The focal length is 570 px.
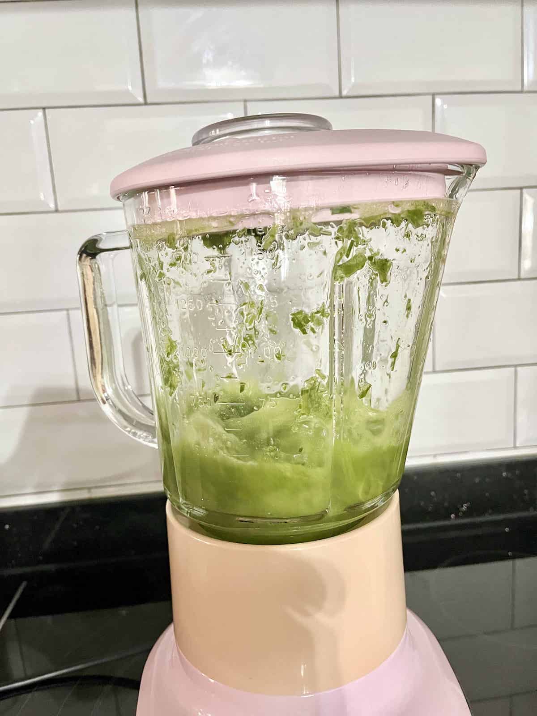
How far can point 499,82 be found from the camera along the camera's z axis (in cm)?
65

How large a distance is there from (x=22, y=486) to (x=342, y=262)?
0.51 m

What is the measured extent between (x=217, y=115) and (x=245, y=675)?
21.1 inches

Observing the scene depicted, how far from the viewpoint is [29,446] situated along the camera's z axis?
0.67 m

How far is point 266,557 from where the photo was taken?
0.37 m

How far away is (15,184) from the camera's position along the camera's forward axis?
615 millimetres

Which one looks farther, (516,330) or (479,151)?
(516,330)

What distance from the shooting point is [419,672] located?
0.41 meters

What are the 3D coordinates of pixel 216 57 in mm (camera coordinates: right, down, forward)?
(-56, -322, 608)

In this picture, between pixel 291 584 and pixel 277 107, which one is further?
pixel 277 107

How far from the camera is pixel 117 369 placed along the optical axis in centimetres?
48

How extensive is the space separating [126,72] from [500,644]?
0.69 m

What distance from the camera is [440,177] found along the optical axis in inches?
13.9

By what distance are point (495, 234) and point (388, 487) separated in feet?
1.32

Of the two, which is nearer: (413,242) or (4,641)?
(413,242)

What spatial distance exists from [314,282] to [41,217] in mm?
398

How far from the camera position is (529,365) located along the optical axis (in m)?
0.72

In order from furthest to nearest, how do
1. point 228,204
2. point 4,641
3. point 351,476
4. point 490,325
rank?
point 490,325 → point 4,641 → point 351,476 → point 228,204

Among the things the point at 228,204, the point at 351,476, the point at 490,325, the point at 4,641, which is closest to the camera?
the point at 228,204

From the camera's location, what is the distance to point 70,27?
0.59 meters

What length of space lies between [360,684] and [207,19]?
631mm

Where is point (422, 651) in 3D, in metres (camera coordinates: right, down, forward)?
(0.12, 0.22, 0.43)

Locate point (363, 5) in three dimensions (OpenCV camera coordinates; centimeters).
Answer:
(10, -38, 61)
